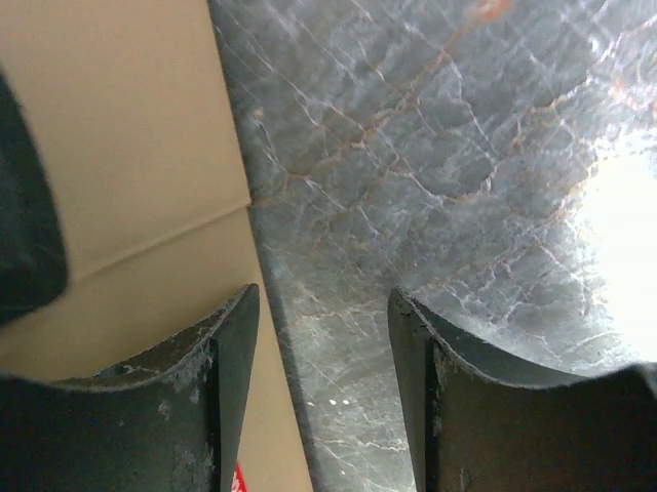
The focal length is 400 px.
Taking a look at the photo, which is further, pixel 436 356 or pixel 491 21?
pixel 491 21

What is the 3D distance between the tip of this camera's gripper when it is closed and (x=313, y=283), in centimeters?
2.2

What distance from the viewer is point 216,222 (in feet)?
0.465

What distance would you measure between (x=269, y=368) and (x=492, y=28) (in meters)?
0.147

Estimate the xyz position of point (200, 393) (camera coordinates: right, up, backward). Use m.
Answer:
(-0.026, -0.030, -0.083)

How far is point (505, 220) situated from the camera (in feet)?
0.419

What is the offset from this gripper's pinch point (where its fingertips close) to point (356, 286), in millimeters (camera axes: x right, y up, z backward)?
(14, 2, -12)

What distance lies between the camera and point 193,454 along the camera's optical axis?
0.079m

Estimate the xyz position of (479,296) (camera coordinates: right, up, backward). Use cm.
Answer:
(5.3, -1.7, -14.0)

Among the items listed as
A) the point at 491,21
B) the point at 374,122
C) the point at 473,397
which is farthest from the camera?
the point at 374,122

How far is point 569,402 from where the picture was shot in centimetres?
4.4

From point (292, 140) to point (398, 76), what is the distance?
46 mm

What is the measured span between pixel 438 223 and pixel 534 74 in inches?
2.05

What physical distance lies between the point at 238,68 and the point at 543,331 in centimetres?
14.4

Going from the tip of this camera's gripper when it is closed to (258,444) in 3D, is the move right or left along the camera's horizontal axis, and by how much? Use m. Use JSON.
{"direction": "left", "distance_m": 0.026}

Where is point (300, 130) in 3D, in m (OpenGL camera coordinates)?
(-0.010, 0.043, -0.149)

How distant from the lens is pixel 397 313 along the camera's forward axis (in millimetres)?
130

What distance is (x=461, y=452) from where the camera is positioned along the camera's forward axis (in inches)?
2.84

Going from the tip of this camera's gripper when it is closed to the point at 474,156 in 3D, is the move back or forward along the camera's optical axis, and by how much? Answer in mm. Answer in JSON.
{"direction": "back", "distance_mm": 24}

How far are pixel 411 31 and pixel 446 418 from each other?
108 mm

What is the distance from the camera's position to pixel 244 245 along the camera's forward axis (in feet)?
0.518

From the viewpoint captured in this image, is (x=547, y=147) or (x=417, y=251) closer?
(x=547, y=147)

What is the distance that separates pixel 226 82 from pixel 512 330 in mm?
140

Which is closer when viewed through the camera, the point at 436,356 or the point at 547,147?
the point at 436,356

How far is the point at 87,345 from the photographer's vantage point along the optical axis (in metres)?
0.099

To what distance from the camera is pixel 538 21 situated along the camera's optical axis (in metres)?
0.106

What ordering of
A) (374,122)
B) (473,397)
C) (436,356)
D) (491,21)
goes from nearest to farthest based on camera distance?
(473,397) → (436,356) → (491,21) → (374,122)
